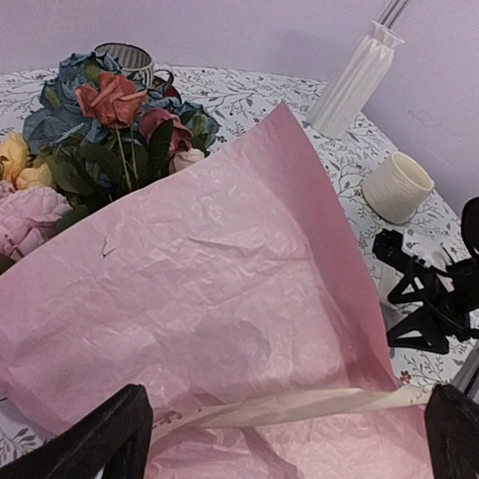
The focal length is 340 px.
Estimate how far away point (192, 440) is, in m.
0.170
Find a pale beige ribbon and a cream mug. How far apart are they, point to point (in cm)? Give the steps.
Pale beige ribbon: at (300, 404), depth ≈ 16.8 cm
Cream mug: at (399, 186), depth ≈ 51.4 cm
Gap in the image plane ≈ 23.9 cm
Depth gap = 51.4 - 16.8 = 34.6 cm
Straight-line distance = sqrt(gap in the image plane^2 + depth gap^2) = sqrt(23.9^2 + 34.6^2) = 42.1 cm
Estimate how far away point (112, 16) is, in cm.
41.6
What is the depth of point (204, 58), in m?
0.601
